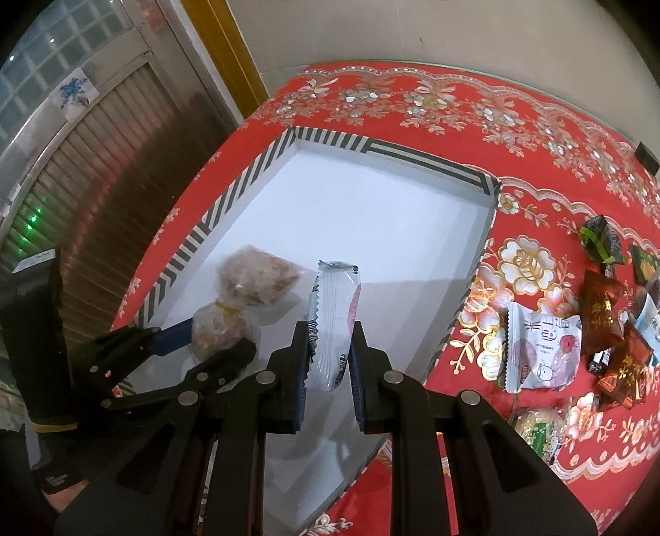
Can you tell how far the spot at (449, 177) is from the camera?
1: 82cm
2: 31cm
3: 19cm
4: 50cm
3: 19cm
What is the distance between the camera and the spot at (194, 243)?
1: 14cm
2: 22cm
2: 22cm
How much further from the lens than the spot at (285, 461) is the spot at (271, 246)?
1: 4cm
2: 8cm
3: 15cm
2: 8cm
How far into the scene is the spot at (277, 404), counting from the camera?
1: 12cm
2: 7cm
2: 7cm
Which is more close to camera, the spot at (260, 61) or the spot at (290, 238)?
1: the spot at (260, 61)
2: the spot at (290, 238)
2: the spot at (290, 238)
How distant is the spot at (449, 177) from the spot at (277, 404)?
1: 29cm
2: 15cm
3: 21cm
3: 21cm
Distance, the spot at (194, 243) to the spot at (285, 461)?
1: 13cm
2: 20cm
2: 20cm
